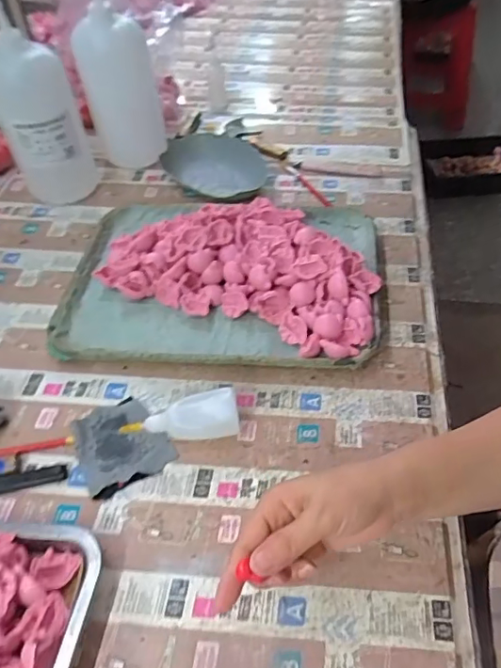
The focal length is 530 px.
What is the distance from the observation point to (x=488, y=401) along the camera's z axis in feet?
4.411

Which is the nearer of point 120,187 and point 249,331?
point 249,331

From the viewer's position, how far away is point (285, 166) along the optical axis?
0.778 m

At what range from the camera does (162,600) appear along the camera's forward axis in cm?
37.4

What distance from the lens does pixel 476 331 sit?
4.903ft

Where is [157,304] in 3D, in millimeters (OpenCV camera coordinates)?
(-101, -31, 598)

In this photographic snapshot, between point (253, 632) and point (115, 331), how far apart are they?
1.110ft

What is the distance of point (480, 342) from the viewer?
1.469 m

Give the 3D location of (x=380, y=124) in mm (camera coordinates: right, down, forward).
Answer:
(207, -326, 849)

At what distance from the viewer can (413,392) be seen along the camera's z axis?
48.9 cm

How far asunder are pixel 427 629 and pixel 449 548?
6.7 cm

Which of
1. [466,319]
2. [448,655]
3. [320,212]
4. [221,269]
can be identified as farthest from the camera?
[466,319]

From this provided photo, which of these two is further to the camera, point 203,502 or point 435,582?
point 203,502

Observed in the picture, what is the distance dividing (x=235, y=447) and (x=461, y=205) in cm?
170.6

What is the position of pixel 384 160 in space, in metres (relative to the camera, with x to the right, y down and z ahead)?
(0.195, -0.248, 0.772)

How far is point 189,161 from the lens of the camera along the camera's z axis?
0.770m

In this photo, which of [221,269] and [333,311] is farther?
[221,269]

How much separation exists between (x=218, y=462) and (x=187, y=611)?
12.6cm

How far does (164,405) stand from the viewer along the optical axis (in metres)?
0.505

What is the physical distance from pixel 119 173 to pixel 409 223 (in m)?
0.409

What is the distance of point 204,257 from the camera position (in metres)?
0.591

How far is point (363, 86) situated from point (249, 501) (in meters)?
0.839

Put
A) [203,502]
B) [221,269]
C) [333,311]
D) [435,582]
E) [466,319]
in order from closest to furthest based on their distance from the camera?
[435,582], [203,502], [333,311], [221,269], [466,319]
